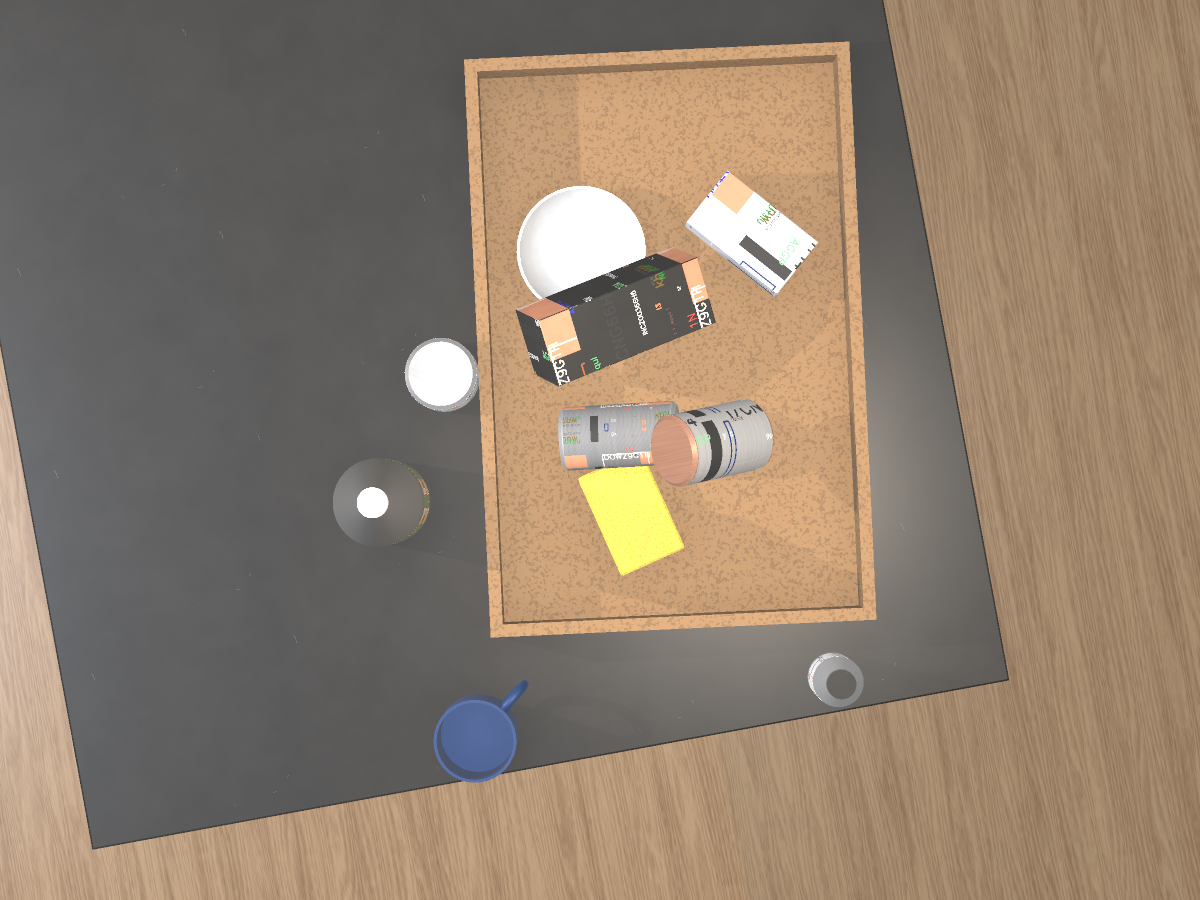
Operator: distance camera the can located at (609,434)
Measure in m.
Robot: 3.92
Operator: How far back from the lens is pixel (529,141), in m?
Robot: 4.01
Operator: Work out how far the box located at (751,233) is from the camera's viewpoint. Measure in m.
Robot: 3.94
Operator: Say how much deeper pixel (1171,432) sits than pixel (602,458). Measure in m.
Robot: 0.92
Operator: What's the depth of the bottle located at (835,679) in this frame, in m?
Robot: 3.85
Operator: Tell me the distance between the camera and the mug located at (478,736). Measure in m.
Robot: 4.00
Operator: Of pixel (1036,21) and pixel (550,618), which lies nearer to the camera?
Robot: pixel (550,618)
Operator: What distance separates pixel (1133,618) from the camera, in m?
Robot: 4.85
